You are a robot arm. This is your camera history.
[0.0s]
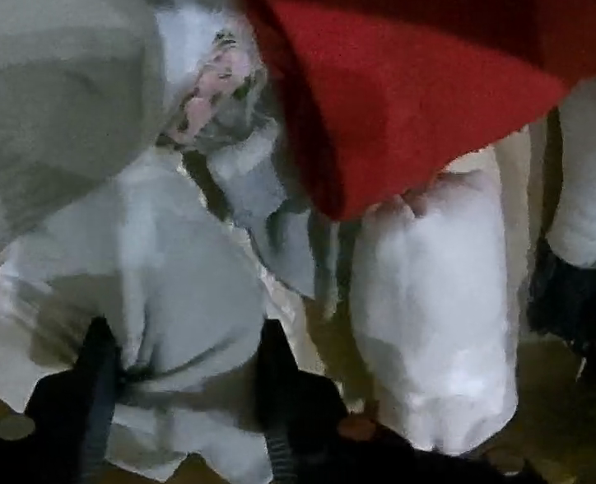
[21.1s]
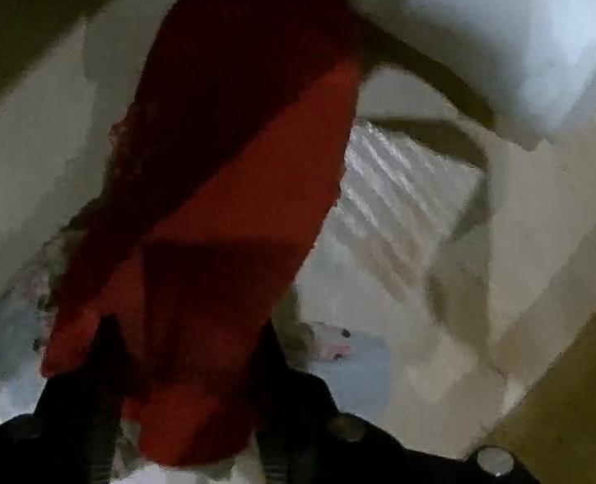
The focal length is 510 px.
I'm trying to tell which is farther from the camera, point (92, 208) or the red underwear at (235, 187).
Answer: Point (92, 208)
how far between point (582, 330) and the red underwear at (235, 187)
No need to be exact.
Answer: Approx. 143 millimeters
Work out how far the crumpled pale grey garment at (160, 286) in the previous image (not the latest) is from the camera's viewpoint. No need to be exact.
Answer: Approx. 113 millimeters
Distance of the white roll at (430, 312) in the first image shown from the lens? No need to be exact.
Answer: Approx. 139 millimeters
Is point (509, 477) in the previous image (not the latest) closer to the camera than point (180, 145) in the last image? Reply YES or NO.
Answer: YES
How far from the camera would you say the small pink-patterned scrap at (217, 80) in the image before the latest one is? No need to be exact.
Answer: Approx. 118 millimeters
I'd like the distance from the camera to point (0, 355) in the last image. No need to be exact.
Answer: Approx. 142 millimeters
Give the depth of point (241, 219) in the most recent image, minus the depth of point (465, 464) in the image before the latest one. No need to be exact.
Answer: 27 millimeters
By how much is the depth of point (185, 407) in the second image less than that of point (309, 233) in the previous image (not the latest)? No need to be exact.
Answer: 40 millimeters
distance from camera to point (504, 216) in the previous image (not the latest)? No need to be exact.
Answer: Approx. 197 millimeters
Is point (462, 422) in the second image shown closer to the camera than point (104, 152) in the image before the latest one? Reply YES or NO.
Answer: NO
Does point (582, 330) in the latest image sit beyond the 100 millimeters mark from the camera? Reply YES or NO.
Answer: YES
